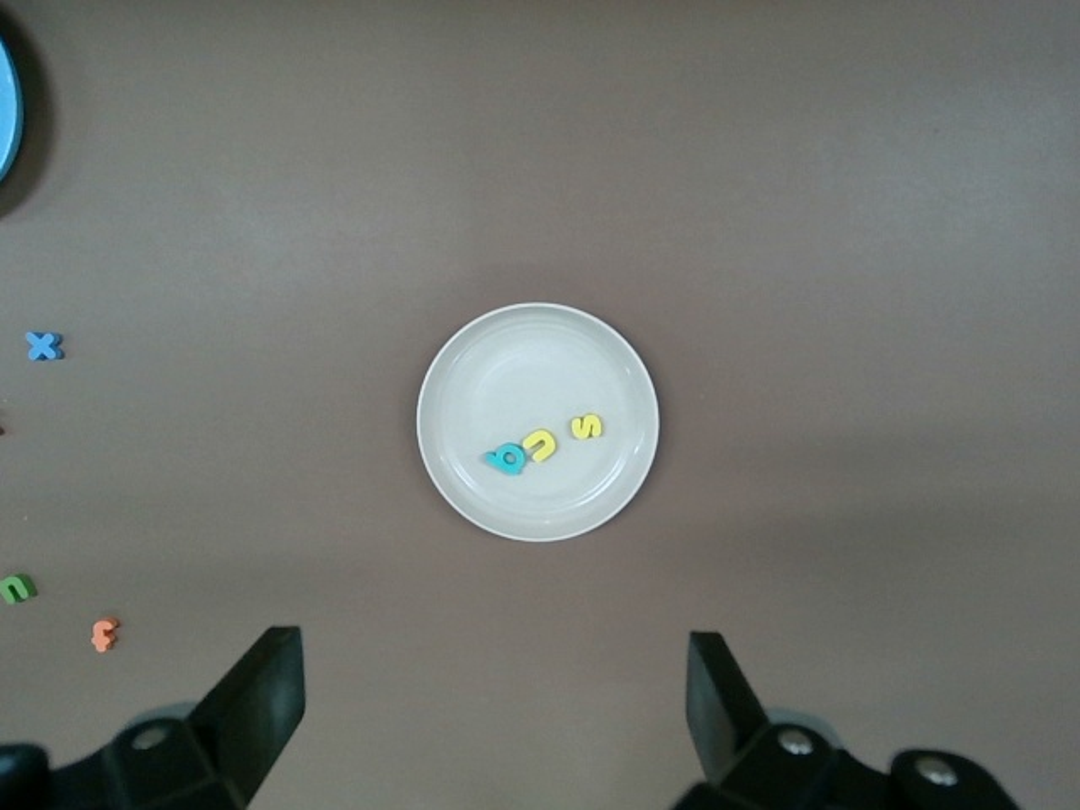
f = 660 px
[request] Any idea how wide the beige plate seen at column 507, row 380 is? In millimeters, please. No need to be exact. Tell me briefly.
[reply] 199 millimetres or so.
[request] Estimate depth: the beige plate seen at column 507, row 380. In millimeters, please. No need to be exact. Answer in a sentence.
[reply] The camera is 550 millimetres from the beige plate seen at column 507, row 380.
